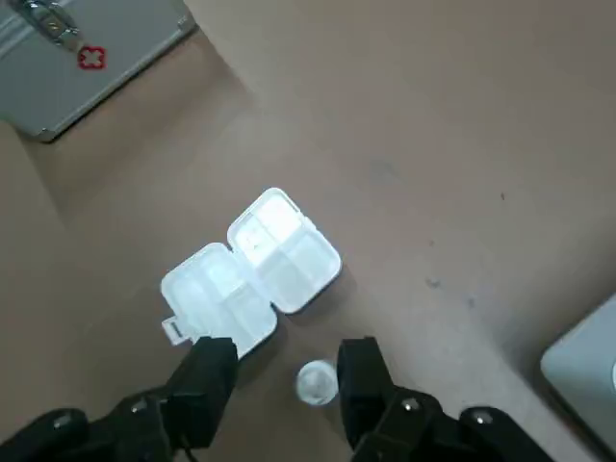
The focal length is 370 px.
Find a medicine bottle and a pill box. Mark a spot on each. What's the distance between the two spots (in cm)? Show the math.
Medicine bottle: pixel (314, 380), depth ≈ 30.0 cm
Pill box: pixel (252, 269), depth ≈ 35.6 cm
Offset across the image ≈ 10.2 cm
Depth offset = 35.6 − 30.0 = 5.6 cm
Total distance = √(offset across the image² + depth offset²) = √(10.2² + 5.6²) = 11.6 cm
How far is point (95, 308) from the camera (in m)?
0.396
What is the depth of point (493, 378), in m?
0.303
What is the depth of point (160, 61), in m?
0.470
